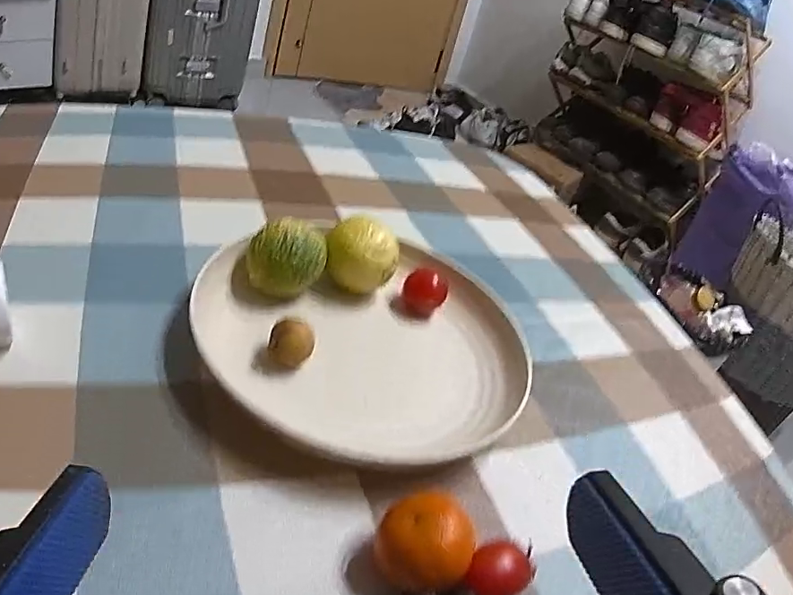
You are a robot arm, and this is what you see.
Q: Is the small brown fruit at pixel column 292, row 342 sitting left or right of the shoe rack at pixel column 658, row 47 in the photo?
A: left
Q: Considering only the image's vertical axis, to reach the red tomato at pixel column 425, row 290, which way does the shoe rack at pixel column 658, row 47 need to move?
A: down
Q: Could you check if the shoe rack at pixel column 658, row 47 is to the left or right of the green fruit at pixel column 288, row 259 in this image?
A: right
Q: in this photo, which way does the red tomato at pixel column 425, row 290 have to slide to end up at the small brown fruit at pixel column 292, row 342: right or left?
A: left
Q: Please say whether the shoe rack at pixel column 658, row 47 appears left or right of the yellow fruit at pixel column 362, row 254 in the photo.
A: right
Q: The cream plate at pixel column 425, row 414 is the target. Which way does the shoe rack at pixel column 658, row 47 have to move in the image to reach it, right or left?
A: left
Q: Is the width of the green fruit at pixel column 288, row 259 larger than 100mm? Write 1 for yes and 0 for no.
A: 0
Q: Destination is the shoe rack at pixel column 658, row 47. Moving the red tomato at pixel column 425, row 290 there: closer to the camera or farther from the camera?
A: farther
